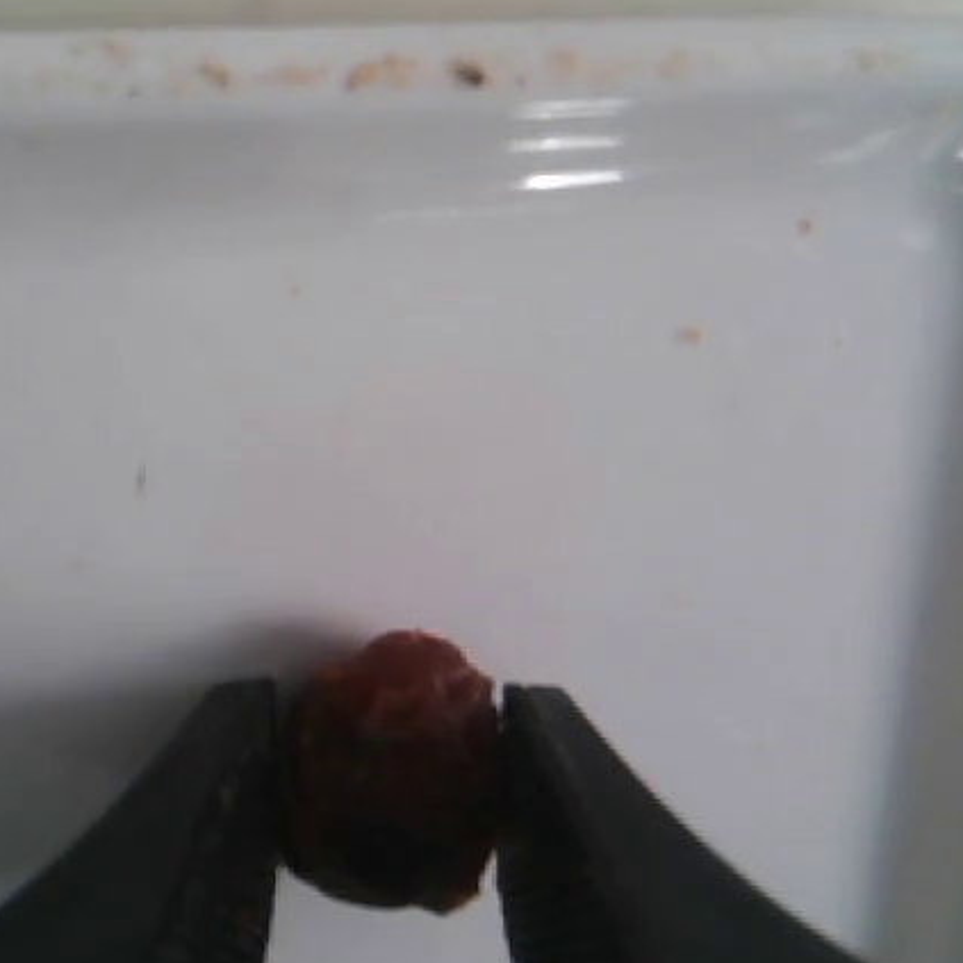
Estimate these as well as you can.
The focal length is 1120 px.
> Hey, how wide's the wrinkled reddish-brown date?
About 2.0cm
> Tell me how far into the scene the tray sits, measured from the camera.
About 10.4cm
